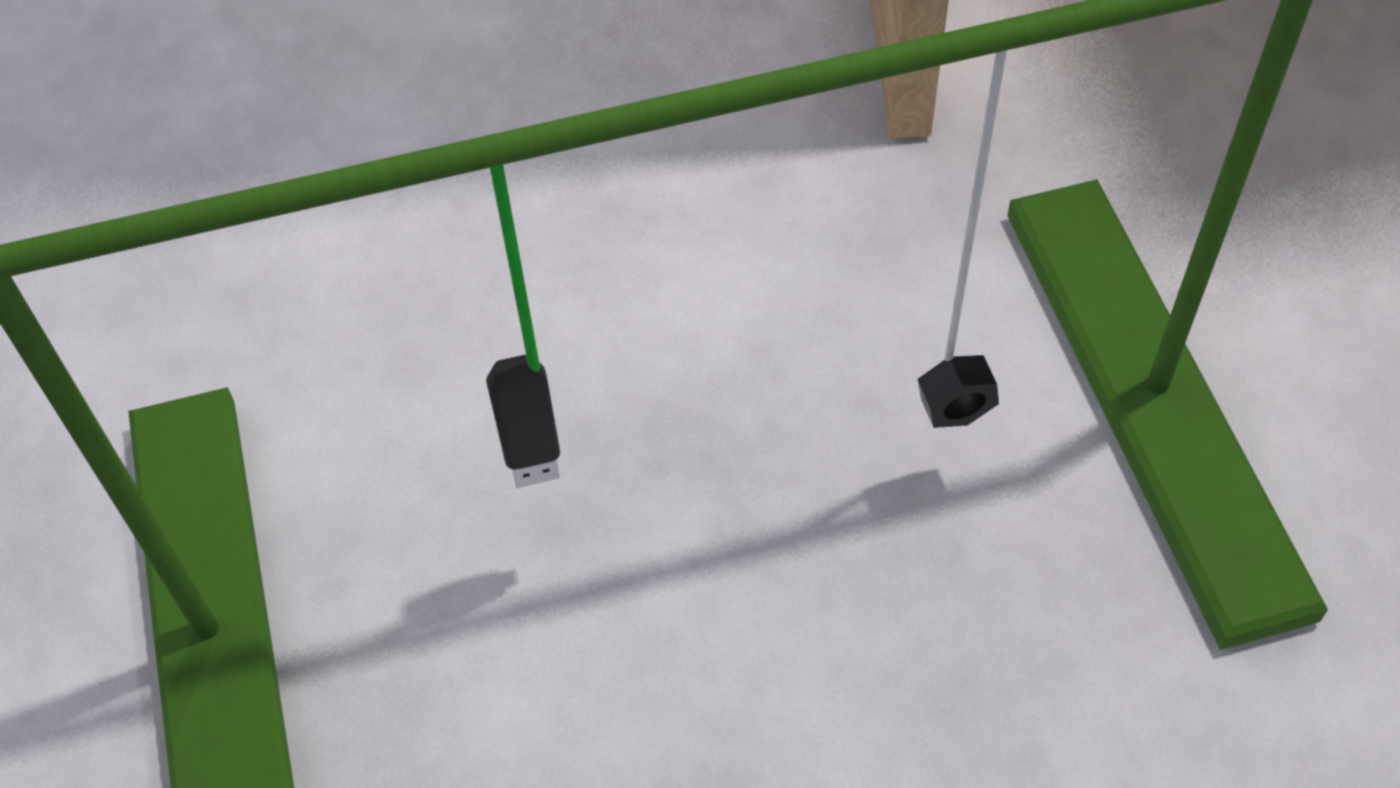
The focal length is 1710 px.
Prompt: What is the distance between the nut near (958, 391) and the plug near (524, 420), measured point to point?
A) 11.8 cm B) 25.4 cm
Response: A)

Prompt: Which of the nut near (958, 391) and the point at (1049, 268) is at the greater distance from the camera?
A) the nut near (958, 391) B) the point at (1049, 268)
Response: B)

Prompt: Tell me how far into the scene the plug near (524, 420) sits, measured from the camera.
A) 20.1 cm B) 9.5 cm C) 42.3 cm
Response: C)

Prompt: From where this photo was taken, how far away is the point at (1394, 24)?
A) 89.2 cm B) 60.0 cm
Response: B)

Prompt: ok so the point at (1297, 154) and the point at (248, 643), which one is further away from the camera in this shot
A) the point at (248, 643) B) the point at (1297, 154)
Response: B)

